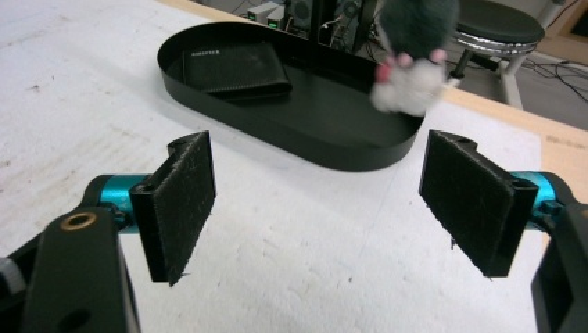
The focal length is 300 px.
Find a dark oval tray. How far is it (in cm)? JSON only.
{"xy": [321, 121], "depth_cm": 31.1}
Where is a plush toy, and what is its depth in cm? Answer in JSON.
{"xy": [415, 21], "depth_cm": 23.7}
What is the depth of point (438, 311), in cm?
19.2
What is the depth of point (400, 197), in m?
0.254
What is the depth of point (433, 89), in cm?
25.3
